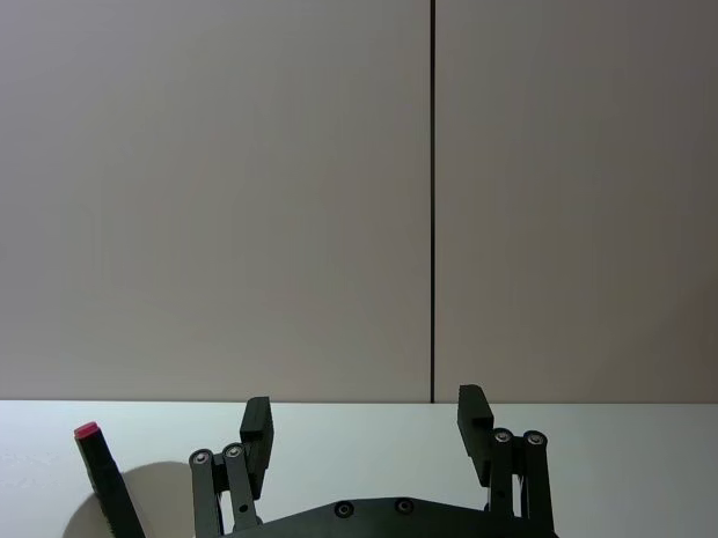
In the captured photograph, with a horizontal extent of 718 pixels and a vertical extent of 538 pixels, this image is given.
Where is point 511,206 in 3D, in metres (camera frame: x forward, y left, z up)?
(0.426, -0.142, 0.058)

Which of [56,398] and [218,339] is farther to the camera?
[56,398]

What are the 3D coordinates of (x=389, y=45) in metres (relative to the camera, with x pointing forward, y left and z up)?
(0.379, -0.026, 0.186)

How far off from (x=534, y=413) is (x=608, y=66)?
0.33 m

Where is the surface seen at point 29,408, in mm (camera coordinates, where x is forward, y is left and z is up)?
(538, 396, -169)

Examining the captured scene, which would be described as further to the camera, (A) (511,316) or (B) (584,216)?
(A) (511,316)

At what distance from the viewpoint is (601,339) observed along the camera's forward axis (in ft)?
1.56

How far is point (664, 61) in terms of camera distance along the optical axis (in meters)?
0.36

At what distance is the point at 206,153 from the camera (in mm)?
431

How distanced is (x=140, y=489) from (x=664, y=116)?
19.49 inches

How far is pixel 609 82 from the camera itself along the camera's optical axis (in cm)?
37.5

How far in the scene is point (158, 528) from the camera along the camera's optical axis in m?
0.31

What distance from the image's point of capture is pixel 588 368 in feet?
1.61

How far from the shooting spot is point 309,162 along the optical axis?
427 millimetres

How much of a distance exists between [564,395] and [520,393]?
48mm

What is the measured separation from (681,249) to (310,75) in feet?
1.24

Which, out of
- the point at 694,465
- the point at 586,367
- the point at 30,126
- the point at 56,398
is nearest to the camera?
the point at 694,465

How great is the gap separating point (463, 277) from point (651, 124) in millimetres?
207

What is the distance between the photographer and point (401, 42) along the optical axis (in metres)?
0.38

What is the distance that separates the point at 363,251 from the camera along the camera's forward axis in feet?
1.51

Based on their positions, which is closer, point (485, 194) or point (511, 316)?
point (485, 194)

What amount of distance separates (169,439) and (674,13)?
595mm

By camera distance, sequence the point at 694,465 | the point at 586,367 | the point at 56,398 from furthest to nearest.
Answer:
1. the point at 56,398
2. the point at 586,367
3. the point at 694,465
